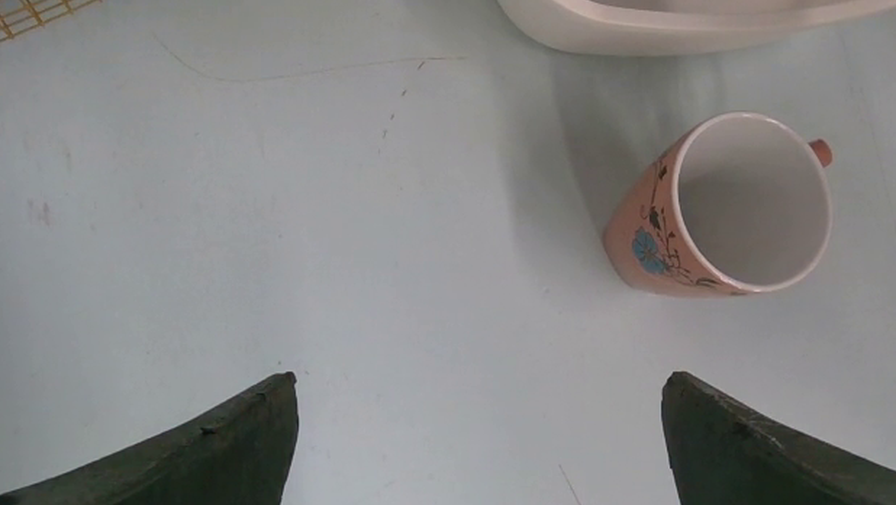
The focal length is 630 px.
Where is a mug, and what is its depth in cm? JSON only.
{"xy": [718, 228], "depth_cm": 33.3}
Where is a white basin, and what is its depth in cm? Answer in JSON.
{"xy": [595, 6], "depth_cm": 29.1}
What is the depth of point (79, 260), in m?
0.302
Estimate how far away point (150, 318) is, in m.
0.307
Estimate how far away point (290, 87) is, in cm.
33.3
